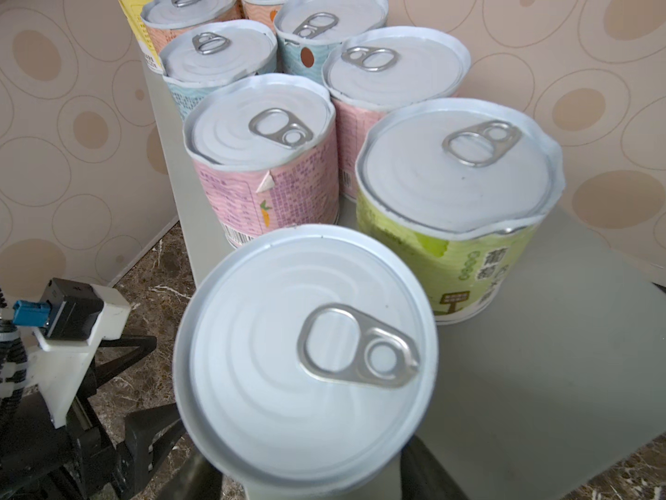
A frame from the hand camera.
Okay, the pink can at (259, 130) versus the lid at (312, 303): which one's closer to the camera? lid
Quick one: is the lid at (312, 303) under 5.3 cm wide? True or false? false
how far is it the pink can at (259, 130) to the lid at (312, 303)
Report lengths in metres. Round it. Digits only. 0.09
